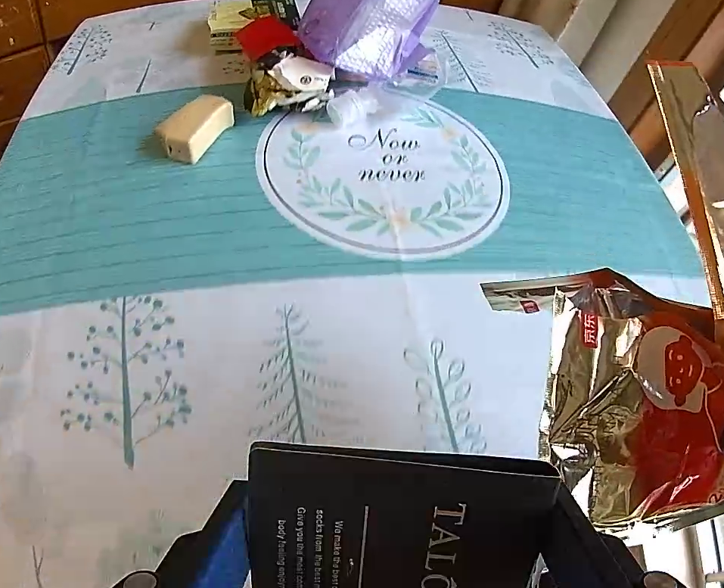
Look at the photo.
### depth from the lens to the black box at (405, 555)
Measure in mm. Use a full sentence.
The distance between the lens and the black box at (405, 555) is 97 mm.

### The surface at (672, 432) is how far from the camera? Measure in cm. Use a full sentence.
The distance between the lens and the surface at (672, 432) is 14.5 cm.

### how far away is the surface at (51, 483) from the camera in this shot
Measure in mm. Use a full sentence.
Along the camera's viewing axis, the surface at (51, 483) is 208 mm out.

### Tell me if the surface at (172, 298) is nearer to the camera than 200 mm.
No.

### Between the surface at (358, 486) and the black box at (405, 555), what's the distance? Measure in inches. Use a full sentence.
In the real scene, the surface at (358, 486) and the black box at (405, 555) are separated by 0.9 in, point to point.

